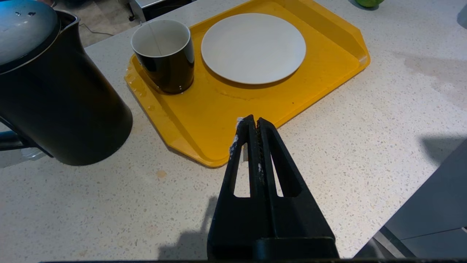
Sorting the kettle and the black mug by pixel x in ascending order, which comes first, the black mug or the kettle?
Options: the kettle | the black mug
the kettle
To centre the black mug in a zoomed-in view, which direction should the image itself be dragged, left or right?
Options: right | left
right
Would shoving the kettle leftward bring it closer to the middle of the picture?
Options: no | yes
no
